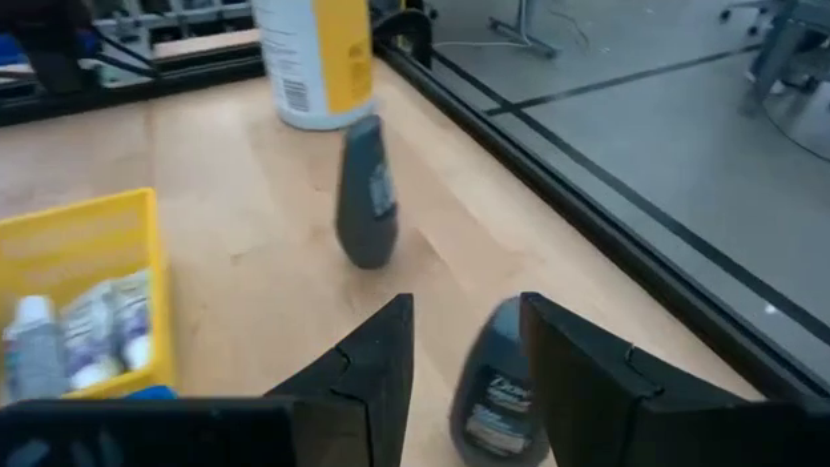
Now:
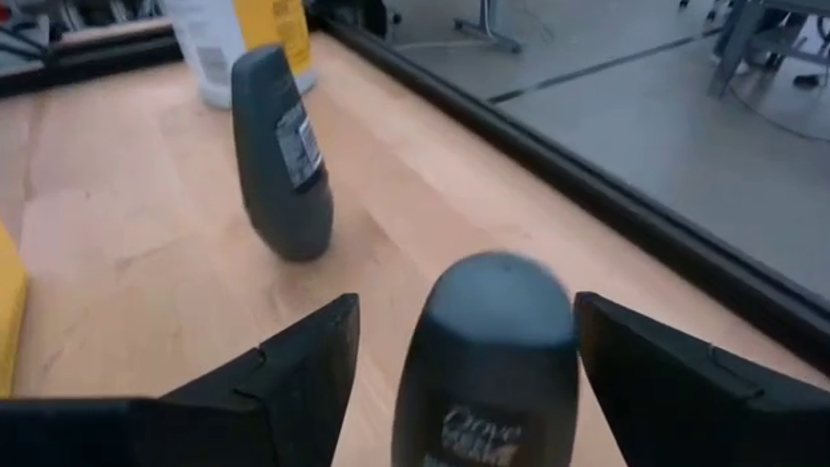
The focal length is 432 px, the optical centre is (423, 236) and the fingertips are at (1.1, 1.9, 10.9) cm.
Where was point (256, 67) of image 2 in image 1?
[361, 136]
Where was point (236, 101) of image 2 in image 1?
[346, 158]
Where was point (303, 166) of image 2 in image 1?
[384, 202]
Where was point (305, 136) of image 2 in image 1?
[387, 180]
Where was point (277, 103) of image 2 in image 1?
[373, 160]
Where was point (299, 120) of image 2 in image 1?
[384, 169]
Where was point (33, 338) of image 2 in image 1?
[179, 311]
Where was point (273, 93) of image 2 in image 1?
[371, 154]
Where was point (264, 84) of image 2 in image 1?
[366, 148]
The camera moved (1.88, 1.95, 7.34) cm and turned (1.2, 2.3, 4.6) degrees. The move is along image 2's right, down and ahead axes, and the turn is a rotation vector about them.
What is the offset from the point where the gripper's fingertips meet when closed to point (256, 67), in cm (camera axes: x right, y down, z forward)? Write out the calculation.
Same point in image 1: (361, 136)
Lens distortion: small
With the camera's turn undone = (361, 136) rotated by (-1.2, -2.3, -4.6) degrees = (336, 151)
Disparity in y = 151 - 67 = 84 px
Pixels from centre = 151 - 236 = -85 px
Depth = (focal length × move down - pixels from centre × move ahead) / disparity = (432 × 1.95 - (-85) × 7.34) / 84 = (842.4 - (-623.9)) / 84 = 1466.3 / 84 = 17.5 cm
Right of the camera = (x - centre x) × depth / focal length = (256 - 423) × 17.5 / 432 = -6.8 cm
Down from the camera = (y - centre y) × depth / focal length = (67 - 236) × 17.5 / 432 = -6.8 cm
From the fingertips = (right, down, depth) - fingertips = (-6.8, -6.8, 17.5) - (1.1, 1.9, 10.9) = (-7.9, -8.7, 6.6) cm
Between the fingers? no
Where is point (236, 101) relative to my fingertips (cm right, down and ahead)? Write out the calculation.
Same point in image 1: (346, 158)
Lens distortion: small
With the camera's turn undone = (346, 158) rotated by (-1.2, -2.3, -4.6) degrees = (323, 174)
Disparity in x = 323 - 236 = 87 px
Pixels from centre = 323 - 423 = -100 px
Depth = (focal length × move right - pixels from centre × move ahead) / disparity = (432 × 1.88 - (-100) × 7.34) / 87 = (812.16 - (-734)) / 87 = 1546.16 / 87 = 17.8 cm
Right of the camera = (x - centre x) × depth / focal length = (236 - 423) × 17.8 / 432 = -7.7 cm
Down from the camera = (y - centre y) × depth / focal length = (101 - 236) × 17.8 / 432 = -5.6 cm
From the fingertips = (right, down, depth) - fingertips = (-7.7, -5.6, 17.8) - (1.1, 1.9, 10.9) = (-8.8, -7.5, 6.9) cm
Between the fingers? no
